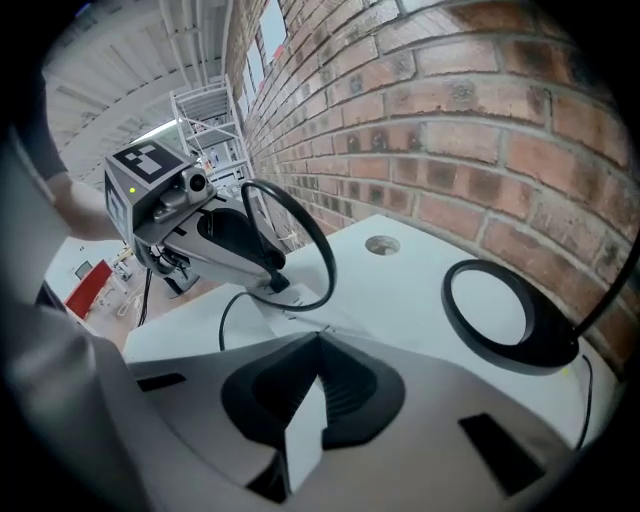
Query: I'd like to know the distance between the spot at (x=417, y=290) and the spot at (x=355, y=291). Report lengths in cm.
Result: about 7.6 cm
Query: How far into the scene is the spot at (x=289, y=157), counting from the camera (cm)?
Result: about 60.7 cm
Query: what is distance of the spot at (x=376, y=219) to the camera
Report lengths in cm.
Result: about 31.4 cm
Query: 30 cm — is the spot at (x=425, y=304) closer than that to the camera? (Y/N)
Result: Y
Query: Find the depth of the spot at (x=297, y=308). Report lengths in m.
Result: about 0.142 m
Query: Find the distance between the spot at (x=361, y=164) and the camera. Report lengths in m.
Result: about 0.308 m
